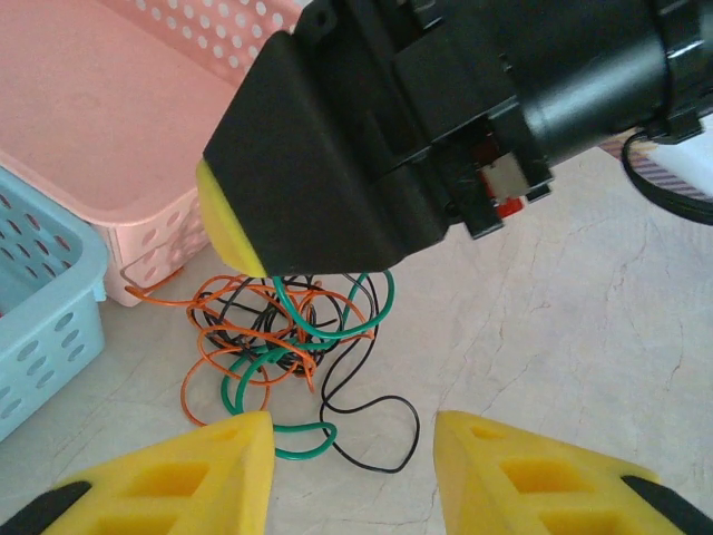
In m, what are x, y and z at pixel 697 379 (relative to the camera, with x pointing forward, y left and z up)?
(0.319, -0.256, -0.081)

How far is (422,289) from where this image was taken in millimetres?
292

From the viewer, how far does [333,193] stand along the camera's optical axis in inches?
3.92

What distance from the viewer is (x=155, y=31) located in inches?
13.77

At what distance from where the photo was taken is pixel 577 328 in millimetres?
313

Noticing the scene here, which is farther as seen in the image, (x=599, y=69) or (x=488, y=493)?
(x=599, y=69)

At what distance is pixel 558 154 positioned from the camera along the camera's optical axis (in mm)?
106

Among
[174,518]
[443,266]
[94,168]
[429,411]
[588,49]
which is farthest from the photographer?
[443,266]

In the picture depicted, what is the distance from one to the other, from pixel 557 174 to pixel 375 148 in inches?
14.96

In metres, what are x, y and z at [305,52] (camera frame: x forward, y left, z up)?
(0.098, 0.010, 0.049)

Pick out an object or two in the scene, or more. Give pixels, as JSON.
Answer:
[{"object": "cables", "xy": [279, 340]}]

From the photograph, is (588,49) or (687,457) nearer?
(588,49)

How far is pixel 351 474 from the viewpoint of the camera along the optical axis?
215 millimetres

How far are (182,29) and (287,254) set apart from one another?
0.32 meters

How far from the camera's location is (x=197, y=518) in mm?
56

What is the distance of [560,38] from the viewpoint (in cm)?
9.0

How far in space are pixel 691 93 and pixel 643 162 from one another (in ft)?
1.71

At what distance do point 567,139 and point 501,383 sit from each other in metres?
0.20
